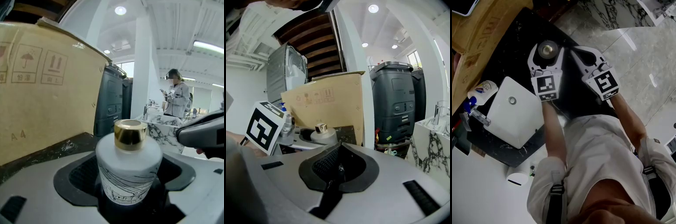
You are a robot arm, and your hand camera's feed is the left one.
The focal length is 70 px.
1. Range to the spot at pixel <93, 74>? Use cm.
22.5
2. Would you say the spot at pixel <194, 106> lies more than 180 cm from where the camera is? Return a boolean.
True
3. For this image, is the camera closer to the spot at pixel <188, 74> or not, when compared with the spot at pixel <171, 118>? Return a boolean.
False
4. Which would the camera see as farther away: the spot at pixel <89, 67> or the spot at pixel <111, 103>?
spot at pixel <111, 103>
